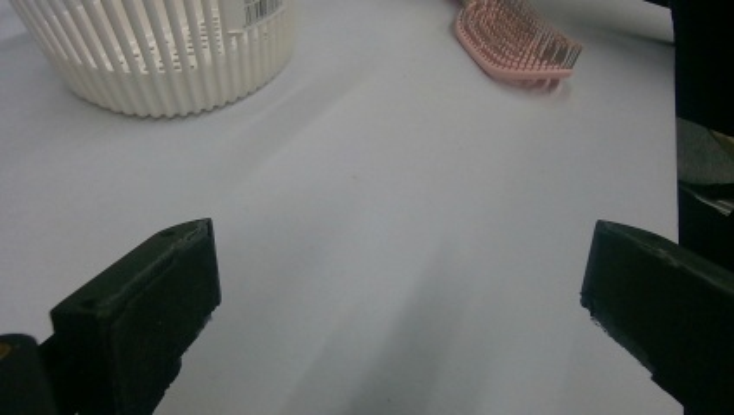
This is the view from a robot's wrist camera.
Measured from the camera, point [506, 234] is 0.196 m away.
The range from the camera to point [80, 178] is 0.182 m.
Point [494, 19] and point [506, 234] are 0.234 m apart.
Measured from the camera, point [547, 71] sits behind point [693, 296] by 0.230 m.
The camera's distance to point [589, 144] comes out to 0.256 m.
From where the picture was taken, point [494, 19] is about 0.336 m away.
